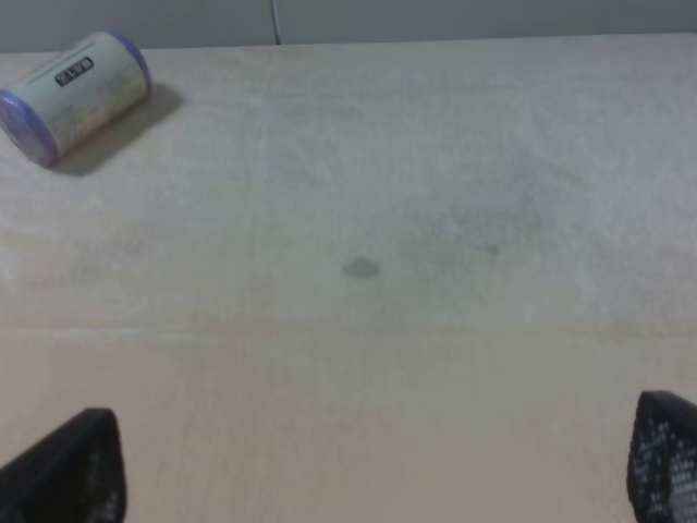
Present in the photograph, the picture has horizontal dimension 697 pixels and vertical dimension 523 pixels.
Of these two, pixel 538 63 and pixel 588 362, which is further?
pixel 538 63

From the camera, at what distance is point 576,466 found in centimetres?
37.4

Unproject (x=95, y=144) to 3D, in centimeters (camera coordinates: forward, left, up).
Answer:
(57.1, 21.8, 10.1)

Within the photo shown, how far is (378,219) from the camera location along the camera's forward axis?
507mm

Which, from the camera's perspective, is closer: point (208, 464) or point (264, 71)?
point (208, 464)

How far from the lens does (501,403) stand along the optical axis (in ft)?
1.316

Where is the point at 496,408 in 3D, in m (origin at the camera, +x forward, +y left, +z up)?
(0.399, -0.087, -0.087)

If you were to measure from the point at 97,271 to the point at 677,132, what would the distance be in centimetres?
48.1

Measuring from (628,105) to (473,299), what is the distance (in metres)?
0.271

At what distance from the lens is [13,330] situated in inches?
17.54

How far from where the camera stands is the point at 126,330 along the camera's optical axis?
17.48 inches

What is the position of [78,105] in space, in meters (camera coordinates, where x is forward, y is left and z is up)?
(0.537, 0.218, 0.126)

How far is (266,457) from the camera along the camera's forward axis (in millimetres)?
383

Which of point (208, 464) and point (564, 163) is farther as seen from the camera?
point (564, 163)

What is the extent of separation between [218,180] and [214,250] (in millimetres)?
77

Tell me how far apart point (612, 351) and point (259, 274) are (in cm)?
24.1

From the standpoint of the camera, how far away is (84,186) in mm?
536

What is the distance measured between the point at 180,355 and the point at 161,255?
0.091 meters

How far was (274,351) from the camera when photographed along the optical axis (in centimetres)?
43.0

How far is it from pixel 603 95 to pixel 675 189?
0.419 feet

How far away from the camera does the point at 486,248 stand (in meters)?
0.484
